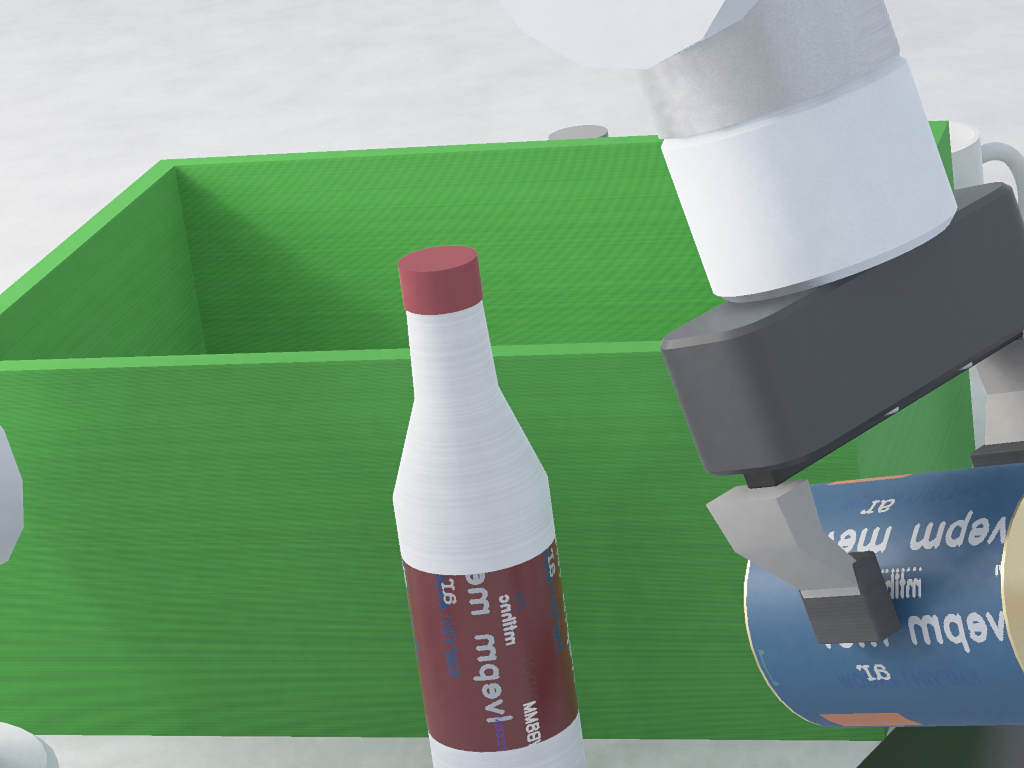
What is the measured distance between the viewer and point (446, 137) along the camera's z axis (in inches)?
85.78

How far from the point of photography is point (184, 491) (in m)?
1.29

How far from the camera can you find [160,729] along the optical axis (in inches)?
52.54

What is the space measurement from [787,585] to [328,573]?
41.3 centimetres

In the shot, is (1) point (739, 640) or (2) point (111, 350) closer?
(1) point (739, 640)

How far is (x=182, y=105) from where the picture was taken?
236.0 cm

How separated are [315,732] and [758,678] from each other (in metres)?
0.20

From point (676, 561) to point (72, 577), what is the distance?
0.26 meters

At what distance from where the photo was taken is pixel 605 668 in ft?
4.16

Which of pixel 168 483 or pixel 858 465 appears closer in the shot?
pixel 858 465

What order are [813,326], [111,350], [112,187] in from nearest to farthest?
[813,326], [111,350], [112,187]

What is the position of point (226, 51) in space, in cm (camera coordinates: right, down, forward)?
(-23.1, -26.9, 250.7)

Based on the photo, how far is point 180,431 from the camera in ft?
4.19

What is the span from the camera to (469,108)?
2.24 meters

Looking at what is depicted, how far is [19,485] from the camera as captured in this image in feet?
3.98

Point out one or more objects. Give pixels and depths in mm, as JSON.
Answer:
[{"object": "bottle", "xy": [478, 542], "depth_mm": 1162}]

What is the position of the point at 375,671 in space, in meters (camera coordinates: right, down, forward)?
(-0.057, 0.120, 1.296)

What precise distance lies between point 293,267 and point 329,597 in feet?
1.02
